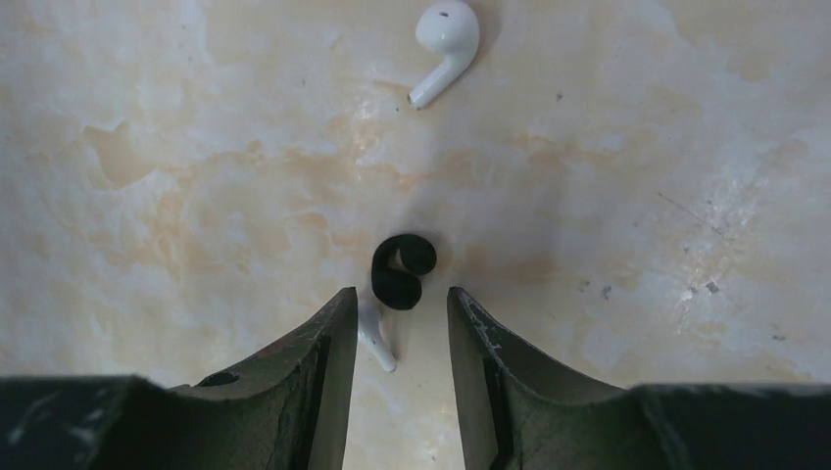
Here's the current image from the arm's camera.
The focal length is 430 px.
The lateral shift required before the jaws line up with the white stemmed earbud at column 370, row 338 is 1.3 cm left.
